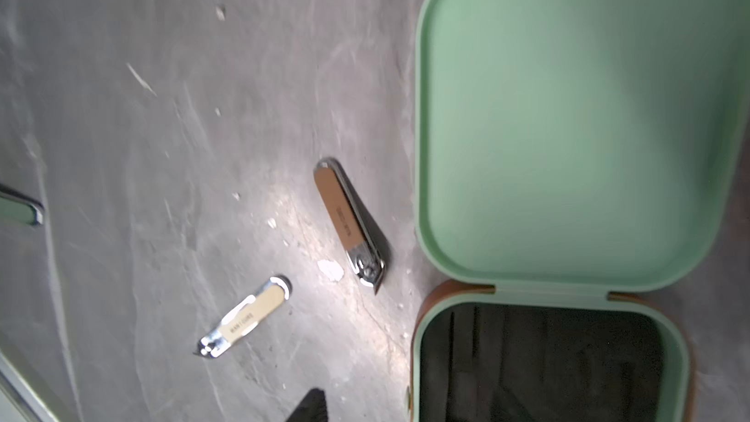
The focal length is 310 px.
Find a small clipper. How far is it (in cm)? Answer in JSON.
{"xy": [365, 259], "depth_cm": 14.1}
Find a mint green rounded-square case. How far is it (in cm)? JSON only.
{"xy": [588, 68], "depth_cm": 12.2}
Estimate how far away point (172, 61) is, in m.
0.15
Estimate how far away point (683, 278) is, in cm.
13.2
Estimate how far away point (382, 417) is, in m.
0.16
